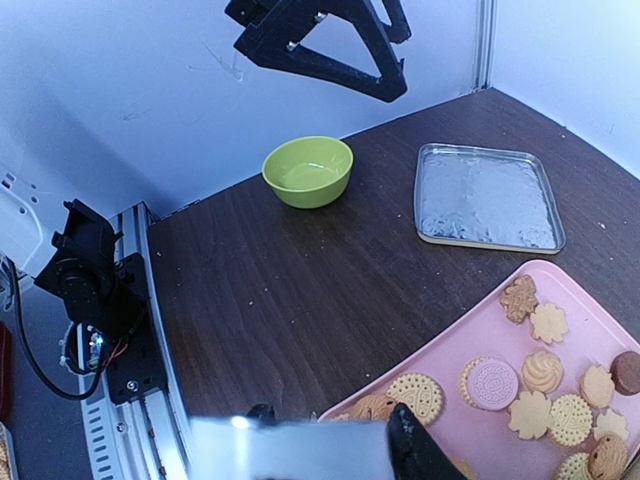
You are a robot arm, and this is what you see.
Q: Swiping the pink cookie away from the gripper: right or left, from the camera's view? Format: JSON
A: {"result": "right"}
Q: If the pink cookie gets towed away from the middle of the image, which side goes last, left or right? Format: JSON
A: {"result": "left"}
